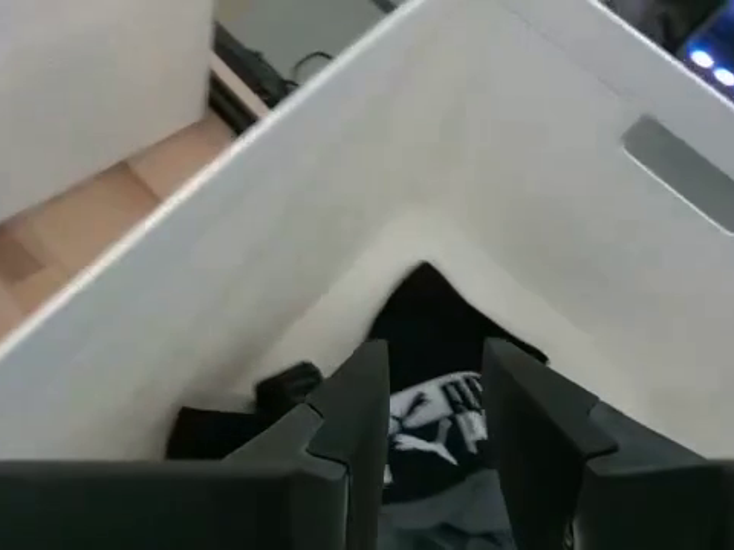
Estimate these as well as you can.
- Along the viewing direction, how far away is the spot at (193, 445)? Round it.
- roughly 28 centimetres
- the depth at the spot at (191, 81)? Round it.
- roughly 41 centimetres
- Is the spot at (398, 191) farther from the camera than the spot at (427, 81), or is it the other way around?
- the spot at (398, 191)
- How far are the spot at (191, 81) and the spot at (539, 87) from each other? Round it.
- roughly 28 centimetres
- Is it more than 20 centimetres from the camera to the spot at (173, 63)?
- yes
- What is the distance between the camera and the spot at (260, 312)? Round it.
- roughly 30 centimetres
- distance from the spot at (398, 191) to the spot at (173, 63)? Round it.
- roughly 20 centimetres
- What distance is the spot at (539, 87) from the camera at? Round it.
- roughly 27 centimetres
